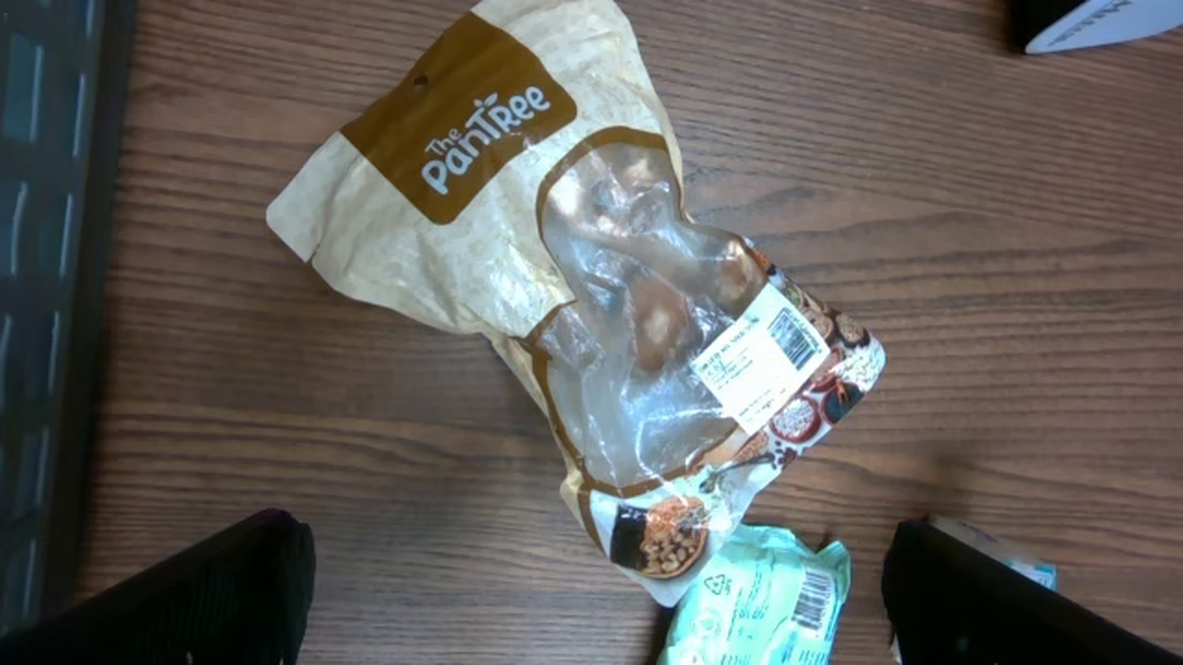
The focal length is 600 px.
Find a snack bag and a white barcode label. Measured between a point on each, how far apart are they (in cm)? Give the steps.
Snack bag: pixel (477, 211), depth ≈ 19.9 cm
White barcode label: pixel (758, 362), depth ≈ 23.3 cm
Gap in the image plane ≈ 11.5 cm
Depth gap = 23.3 - 19.9 = 3.4 cm
Distance = √(gap in the image plane² + depth gap²) = √(11.5² + 3.4²) = 12.0 cm
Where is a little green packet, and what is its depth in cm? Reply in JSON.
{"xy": [758, 610], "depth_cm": 25.8}
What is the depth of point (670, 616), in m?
0.274
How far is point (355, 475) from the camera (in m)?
0.246
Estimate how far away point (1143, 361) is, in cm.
30.9
